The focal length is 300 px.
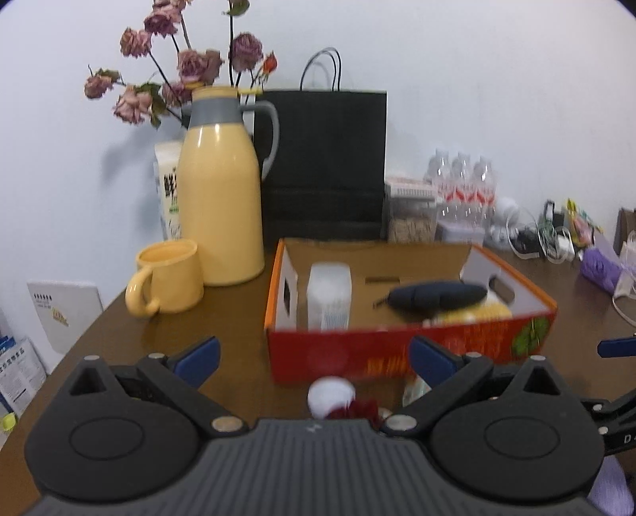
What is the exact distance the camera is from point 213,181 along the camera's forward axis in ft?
1.30

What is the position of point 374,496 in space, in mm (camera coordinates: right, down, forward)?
(10, 40, 38)

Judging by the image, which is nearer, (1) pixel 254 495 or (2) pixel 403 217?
(1) pixel 254 495

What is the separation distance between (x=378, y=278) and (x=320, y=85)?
0.44 m

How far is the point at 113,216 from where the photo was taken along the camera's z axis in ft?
2.17

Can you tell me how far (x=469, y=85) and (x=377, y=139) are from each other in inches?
13.32

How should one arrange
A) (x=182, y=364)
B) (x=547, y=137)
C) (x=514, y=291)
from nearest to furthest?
(x=182, y=364) < (x=514, y=291) < (x=547, y=137)

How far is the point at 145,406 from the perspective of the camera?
2.29 inches

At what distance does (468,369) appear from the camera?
0.268ft

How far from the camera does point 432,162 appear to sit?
633mm

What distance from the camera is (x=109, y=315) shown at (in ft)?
1.17

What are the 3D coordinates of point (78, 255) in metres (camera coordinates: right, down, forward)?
(-0.726, -0.030, 0.697)

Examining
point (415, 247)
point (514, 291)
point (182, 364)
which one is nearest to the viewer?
point (182, 364)

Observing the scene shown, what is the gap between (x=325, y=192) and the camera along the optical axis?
557 mm

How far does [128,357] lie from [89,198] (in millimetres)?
615

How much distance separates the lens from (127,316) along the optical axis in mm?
360

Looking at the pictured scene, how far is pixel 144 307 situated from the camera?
333mm

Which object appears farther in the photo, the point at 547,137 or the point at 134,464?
the point at 547,137

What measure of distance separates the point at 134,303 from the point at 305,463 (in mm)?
346

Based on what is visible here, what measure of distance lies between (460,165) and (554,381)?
2.226ft

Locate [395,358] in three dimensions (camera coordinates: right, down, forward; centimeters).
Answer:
(7.2, 8.6, 25.6)

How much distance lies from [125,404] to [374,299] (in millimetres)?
394

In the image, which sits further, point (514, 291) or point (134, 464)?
point (514, 291)
